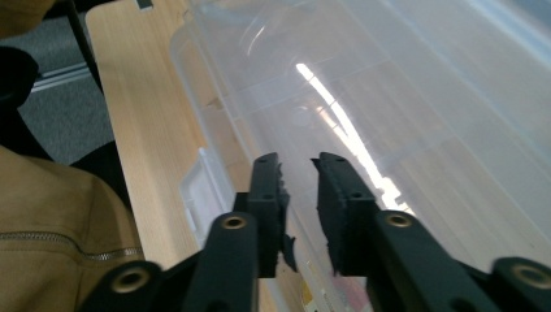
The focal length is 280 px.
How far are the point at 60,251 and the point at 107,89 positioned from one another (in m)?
0.210

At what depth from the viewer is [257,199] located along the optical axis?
0.249 ft

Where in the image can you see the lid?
[421, 98]

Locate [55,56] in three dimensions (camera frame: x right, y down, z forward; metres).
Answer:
(-0.995, -0.450, 1.268)

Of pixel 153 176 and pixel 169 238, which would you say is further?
pixel 153 176

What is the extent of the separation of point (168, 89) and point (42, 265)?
0.740ft

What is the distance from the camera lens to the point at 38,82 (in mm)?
1155

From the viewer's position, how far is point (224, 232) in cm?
6.6

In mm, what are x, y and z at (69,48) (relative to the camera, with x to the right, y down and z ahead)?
(-948, -495, 1292)

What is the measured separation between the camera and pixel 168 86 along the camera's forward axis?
360 millimetres

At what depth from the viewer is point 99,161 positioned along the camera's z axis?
401 millimetres

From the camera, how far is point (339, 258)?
7.7cm

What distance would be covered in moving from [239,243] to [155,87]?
348 millimetres

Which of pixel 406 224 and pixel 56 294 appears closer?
pixel 406 224

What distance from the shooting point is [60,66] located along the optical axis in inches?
48.62

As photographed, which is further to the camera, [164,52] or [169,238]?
[164,52]

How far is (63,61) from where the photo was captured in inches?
49.32
